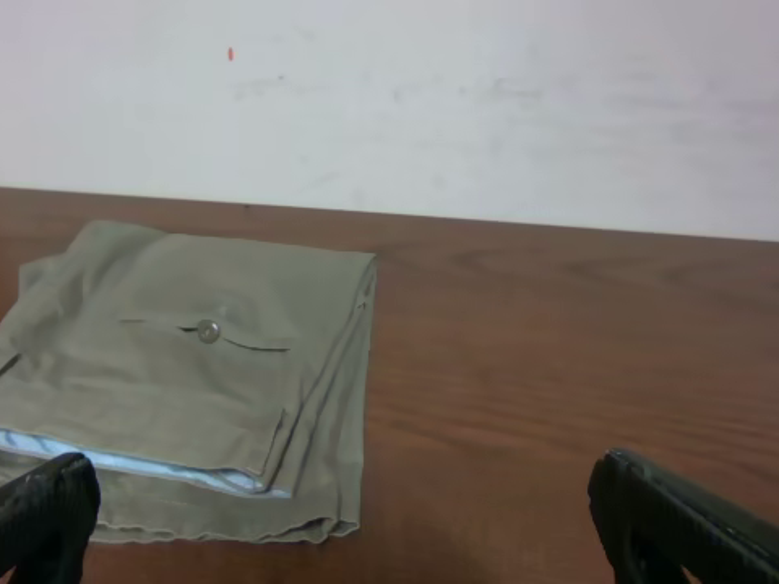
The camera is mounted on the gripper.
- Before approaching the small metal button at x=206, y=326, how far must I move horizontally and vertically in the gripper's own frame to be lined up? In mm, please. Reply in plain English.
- To center the small metal button at x=206, y=326 on the tool axis, the gripper moves 97 millimeters to the left and 110 millimeters down.
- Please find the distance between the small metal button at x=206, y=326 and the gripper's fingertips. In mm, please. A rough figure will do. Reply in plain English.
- The fingertips are 287 millimeters from the small metal button at x=206, y=326.
